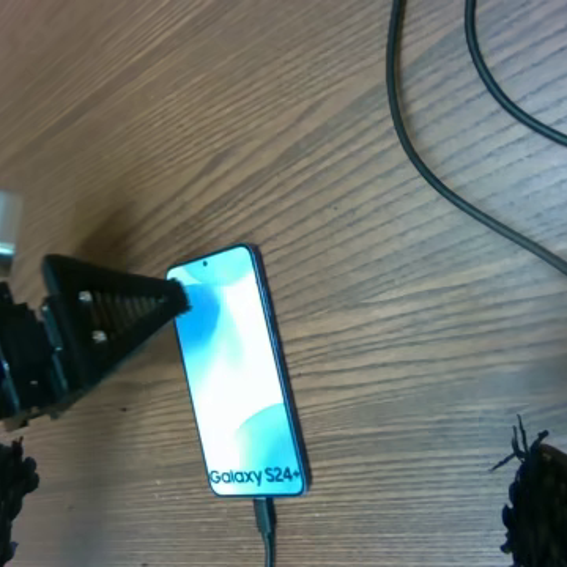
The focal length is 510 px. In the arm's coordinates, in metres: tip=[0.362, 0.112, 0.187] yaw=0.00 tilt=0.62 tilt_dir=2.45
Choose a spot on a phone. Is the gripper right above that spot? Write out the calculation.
Phone: at (226, 329)
Spot straight below the gripper: (456, 330)
Error right in the image ≈ -0.141 m
Error up in the image ≈ -0.010 m
Image right, in the arm's axes = (cos(yaw), sin(yaw)) = (cos(0.00), sin(0.00)) = (1.000, 0.000)
Image up, in the arm's axes = (-sin(yaw), cos(yaw)) = (0.000, 1.000)
Move = error right * image right + error up * image up = -0.141 * (1.000, 0.000) + (-0.010) * (0.000, 1.000) = (-0.141, -0.010) m
Goal = tip + move = (0.362, 0.112) + (-0.141, -0.010) = (0.221, 0.102) m
Length of the move = sqrt((-0.141)^2 + (-0.010)^2) = 0.141 m
Lined up (within 0.02 m)? 0.141 >= 0.02, so no
